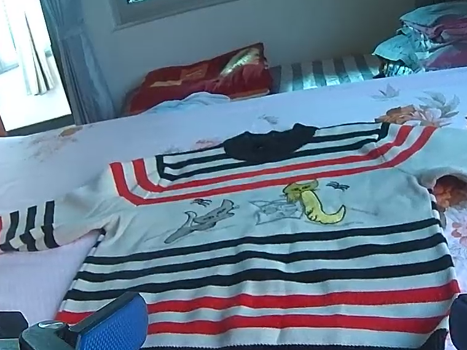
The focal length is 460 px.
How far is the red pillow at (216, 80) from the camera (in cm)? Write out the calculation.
Actual size ≈ 64.6 cm
Edges: (126, 104), (268, 67)
Size in pixels = √((268 - 126)² + (104 - 67)²) = 147 px
Distance = focal length · actual size / size in pixels = 460 · 64.6 / 147 = 202.1 cm
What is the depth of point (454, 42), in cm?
131.5
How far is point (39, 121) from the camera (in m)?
3.415
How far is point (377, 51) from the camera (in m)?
1.838
